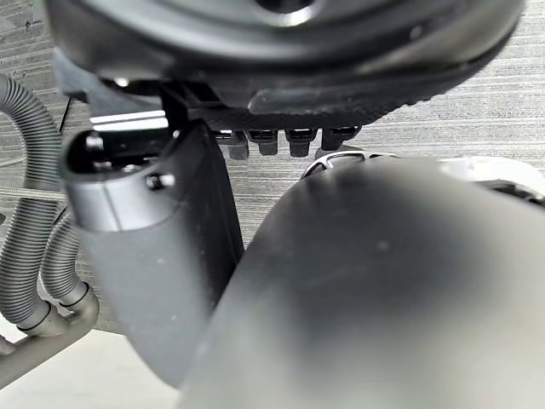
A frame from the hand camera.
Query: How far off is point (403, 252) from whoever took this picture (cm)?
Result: Its depth is about 7 centimeters.
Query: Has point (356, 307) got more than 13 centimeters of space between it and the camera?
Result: No.
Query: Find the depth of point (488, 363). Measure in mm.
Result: That's 46 millimeters.
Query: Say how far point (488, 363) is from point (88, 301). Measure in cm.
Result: Just about 64 centimeters.
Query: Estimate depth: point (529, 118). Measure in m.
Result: 0.54 meters or so.
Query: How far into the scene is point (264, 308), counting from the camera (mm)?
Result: It's roughly 60 millimeters from the lens.
